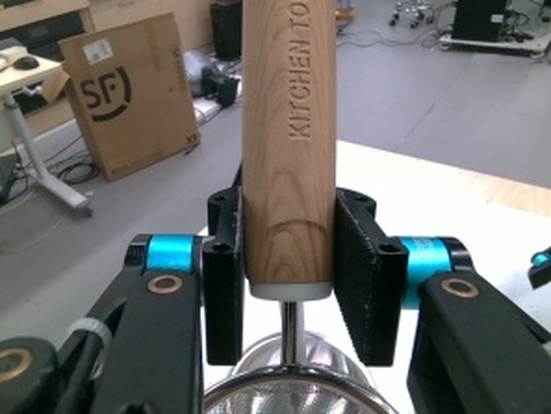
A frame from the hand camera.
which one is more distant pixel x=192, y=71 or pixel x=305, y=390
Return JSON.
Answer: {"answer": "pixel x=192, y=71"}
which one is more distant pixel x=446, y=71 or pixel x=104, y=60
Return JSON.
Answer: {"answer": "pixel x=446, y=71"}
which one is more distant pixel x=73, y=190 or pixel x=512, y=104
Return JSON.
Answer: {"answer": "pixel x=512, y=104"}
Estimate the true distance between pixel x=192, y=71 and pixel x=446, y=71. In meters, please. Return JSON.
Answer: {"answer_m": 1.63}
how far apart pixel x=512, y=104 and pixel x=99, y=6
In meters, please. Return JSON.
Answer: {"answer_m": 2.46}
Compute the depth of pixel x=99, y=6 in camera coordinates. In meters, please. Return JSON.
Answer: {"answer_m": 2.38}
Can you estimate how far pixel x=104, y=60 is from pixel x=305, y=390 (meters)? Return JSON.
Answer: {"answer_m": 1.77}
